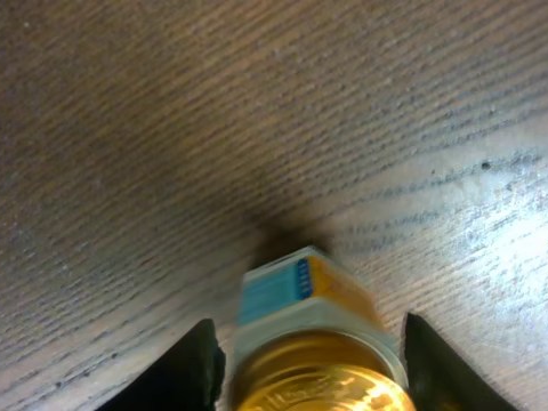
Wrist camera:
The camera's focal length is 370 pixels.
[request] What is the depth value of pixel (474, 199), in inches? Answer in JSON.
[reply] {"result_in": 4.4}
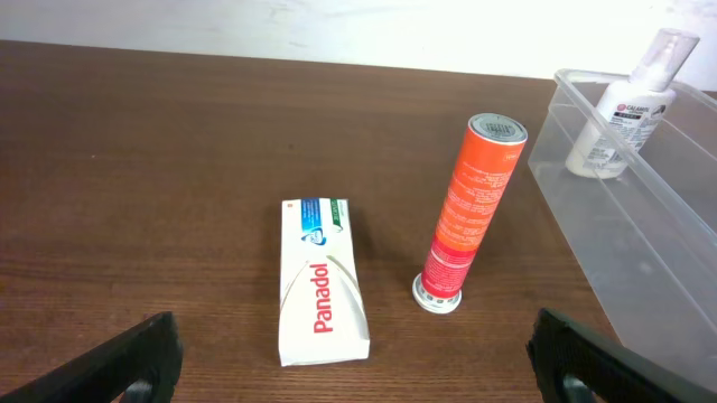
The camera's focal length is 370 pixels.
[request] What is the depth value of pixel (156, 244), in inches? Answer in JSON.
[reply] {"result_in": 10.8}
